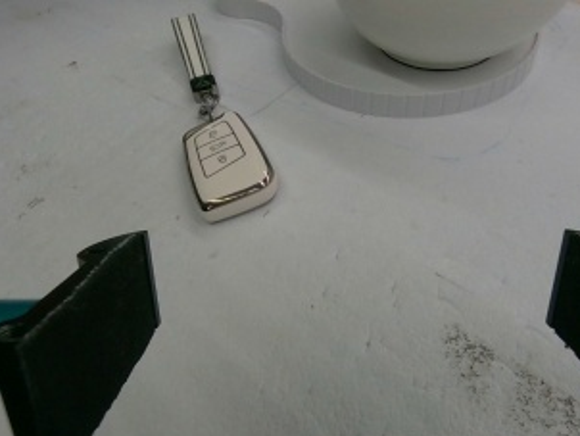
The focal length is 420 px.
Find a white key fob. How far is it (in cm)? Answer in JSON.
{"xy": [235, 183], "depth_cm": 19.6}
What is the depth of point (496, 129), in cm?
22.6
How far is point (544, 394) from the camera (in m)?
0.14
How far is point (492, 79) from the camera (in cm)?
23.4
